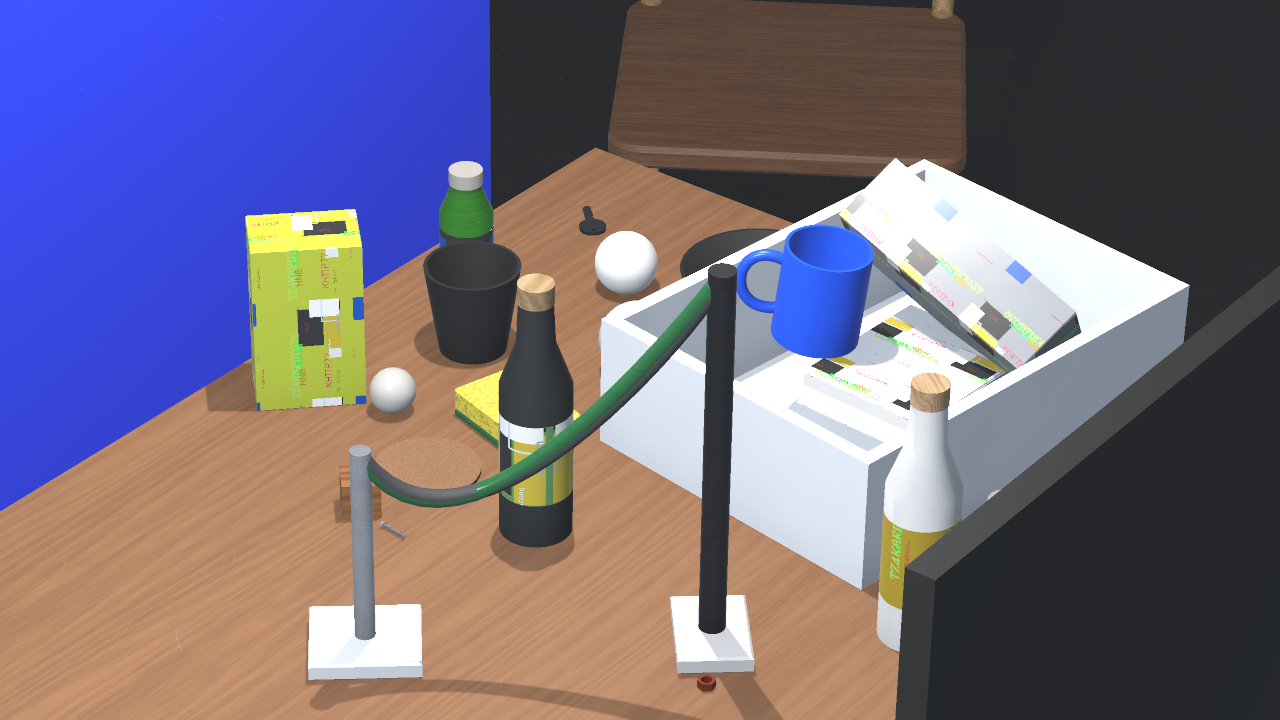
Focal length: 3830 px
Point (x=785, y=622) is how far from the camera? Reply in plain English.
Somewhere near 302 centimeters.
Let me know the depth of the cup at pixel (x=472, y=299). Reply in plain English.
That's 329 centimeters.
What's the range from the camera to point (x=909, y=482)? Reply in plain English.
Estimated at 291 centimeters.
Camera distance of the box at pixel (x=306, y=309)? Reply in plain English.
It's roughly 322 centimeters from the lens.
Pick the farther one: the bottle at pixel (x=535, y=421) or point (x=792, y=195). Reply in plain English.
Point (x=792, y=195) is the more distant one.
